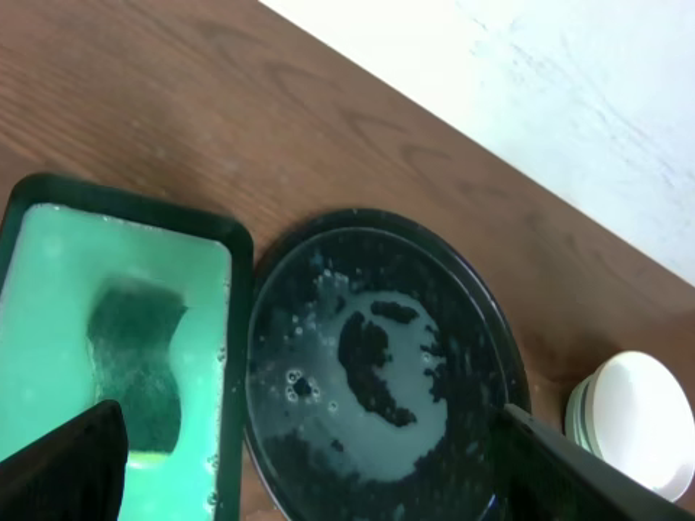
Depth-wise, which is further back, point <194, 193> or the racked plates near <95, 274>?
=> Not in view
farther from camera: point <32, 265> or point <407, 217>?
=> Point <407, 217>
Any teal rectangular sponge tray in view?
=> Yep
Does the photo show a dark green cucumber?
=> Nope
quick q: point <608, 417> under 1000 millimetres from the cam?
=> Yep
